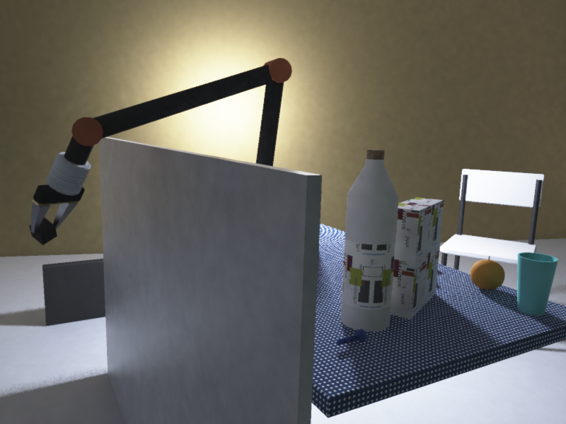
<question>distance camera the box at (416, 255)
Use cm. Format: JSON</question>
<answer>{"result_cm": 85.1}</answer>
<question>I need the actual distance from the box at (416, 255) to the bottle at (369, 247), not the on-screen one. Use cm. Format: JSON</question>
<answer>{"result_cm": 11.8}</answer>
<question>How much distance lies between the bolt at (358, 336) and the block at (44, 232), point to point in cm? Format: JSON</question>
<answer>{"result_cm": 72.2}</answer>
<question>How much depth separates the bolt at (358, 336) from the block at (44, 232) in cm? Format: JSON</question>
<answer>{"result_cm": 27.1}</answer>
